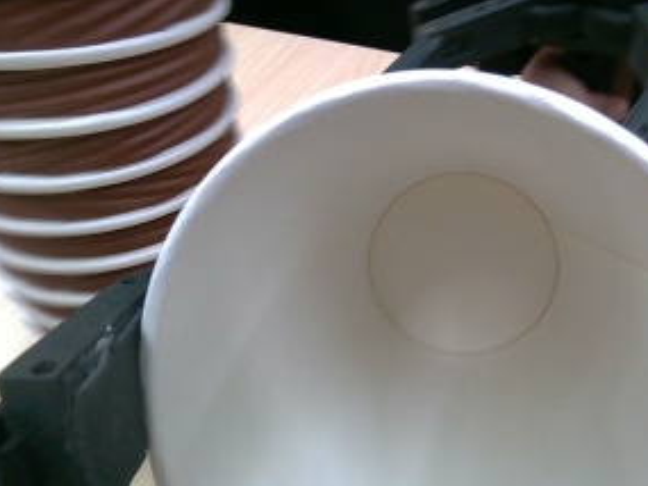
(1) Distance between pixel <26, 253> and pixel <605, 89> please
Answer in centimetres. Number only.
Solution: 20.7
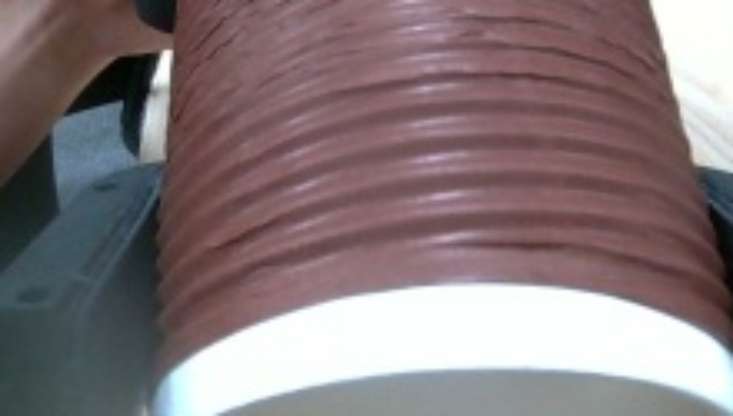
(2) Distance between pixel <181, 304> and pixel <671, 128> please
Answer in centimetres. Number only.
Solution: 5.3
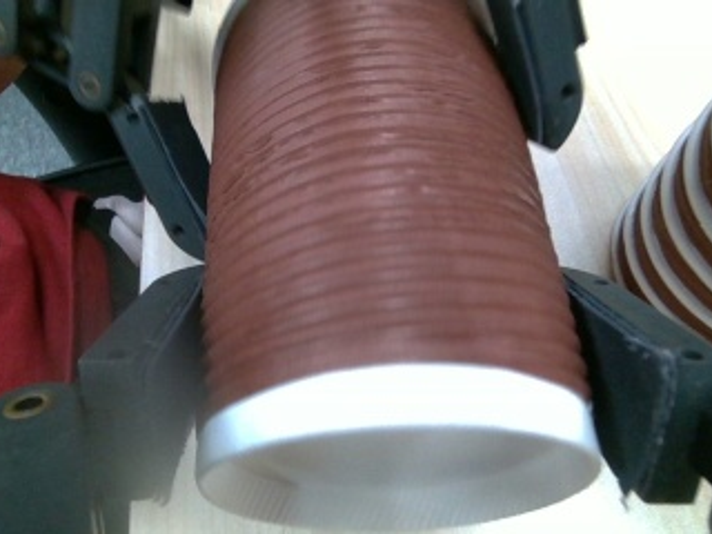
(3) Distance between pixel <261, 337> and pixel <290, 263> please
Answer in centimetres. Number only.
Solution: 1.0
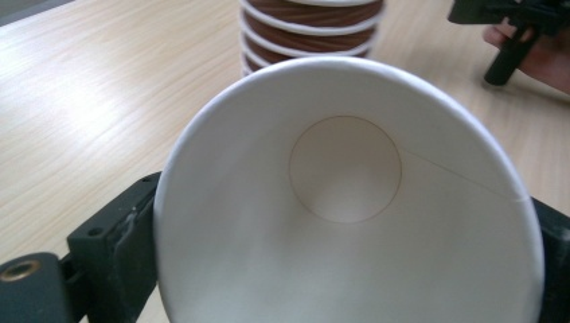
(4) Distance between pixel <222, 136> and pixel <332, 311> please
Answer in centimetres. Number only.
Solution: 6.3
